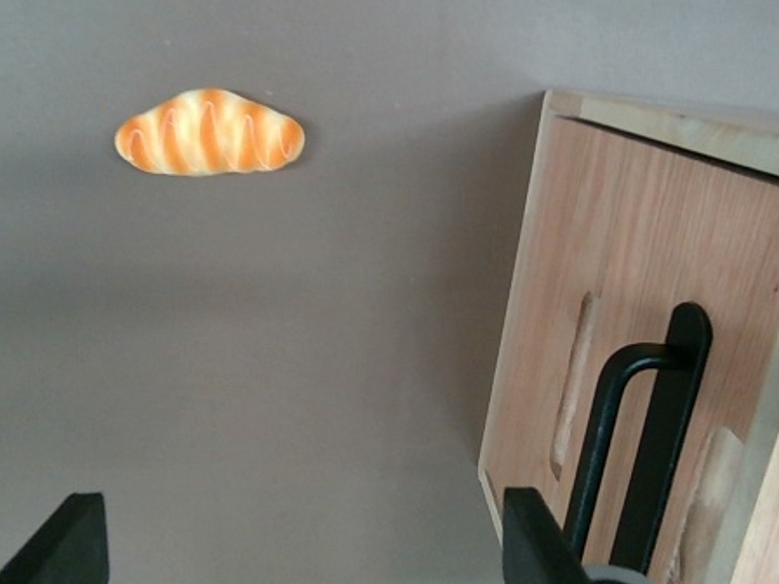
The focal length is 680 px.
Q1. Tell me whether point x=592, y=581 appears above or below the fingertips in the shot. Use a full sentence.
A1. In the shot, point x=592, y=581 is below the fingertips.

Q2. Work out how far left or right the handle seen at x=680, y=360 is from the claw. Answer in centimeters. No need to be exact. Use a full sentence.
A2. Taken left-right from the claw, the handle seen at x=680, y=360 is located 15 centimeters to the right.

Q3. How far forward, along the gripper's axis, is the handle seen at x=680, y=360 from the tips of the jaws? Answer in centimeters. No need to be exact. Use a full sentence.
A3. In the pointing direction, the distance still to close between the jaws and the handle seen at x=680, y=360 is 12 centimeters.

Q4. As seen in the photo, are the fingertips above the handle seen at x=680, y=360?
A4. No.

